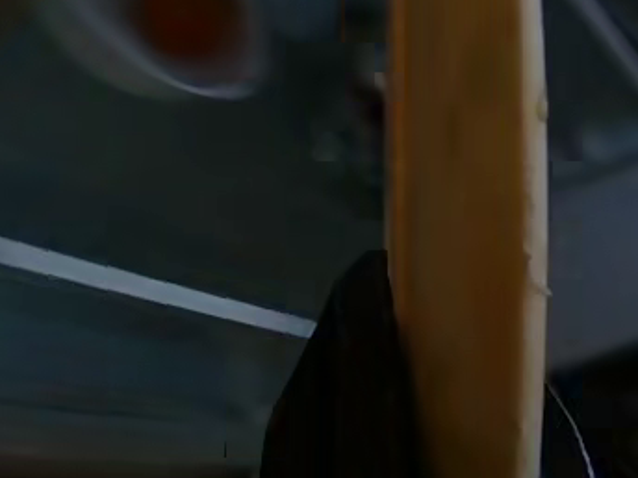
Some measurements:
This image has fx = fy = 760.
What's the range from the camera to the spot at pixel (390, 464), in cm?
7.1cm
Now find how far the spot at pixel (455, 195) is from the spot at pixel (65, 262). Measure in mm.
294mm
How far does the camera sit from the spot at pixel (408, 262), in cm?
7.9cm
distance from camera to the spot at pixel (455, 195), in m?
0.066m
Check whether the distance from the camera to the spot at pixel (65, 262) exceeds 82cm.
nope
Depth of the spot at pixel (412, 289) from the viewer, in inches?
3.0in
